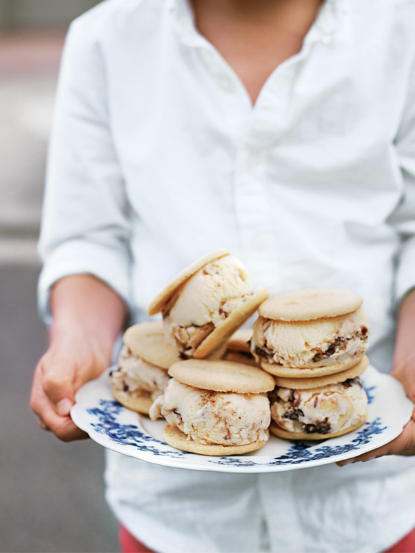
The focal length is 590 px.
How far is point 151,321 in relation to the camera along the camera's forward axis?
3.03 ft

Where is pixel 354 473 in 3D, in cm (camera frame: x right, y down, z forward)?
(21, 28, 86)

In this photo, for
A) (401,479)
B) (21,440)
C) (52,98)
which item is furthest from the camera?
(52,98)

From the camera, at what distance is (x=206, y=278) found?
2.37 ft

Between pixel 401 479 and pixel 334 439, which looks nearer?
pixel 334 439

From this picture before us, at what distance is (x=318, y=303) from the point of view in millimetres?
694

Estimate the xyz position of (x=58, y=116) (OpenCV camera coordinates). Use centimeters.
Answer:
(-25, -27, 99)

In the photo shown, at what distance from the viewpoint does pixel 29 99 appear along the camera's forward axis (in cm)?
410

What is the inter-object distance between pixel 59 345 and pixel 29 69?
4.17 m

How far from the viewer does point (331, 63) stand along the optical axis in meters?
0.87

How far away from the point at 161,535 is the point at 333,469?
0.27 meters

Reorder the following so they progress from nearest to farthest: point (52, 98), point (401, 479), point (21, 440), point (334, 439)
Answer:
point (334, 439)
point (401, 479)
point (21, 440)
point (52, 98)

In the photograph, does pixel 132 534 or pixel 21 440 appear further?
pixel 21 440

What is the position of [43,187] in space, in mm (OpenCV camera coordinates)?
(-999, -543, 3611)

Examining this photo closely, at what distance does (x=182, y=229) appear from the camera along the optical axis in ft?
2.96

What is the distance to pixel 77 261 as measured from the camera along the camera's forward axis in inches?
37.8

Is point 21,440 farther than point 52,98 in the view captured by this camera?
No

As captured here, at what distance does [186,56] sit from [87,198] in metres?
0.27

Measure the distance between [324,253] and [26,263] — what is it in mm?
2649

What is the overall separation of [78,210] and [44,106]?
10.9ft

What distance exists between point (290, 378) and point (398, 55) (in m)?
0.51

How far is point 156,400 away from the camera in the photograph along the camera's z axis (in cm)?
72

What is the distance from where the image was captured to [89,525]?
1765 millimetres
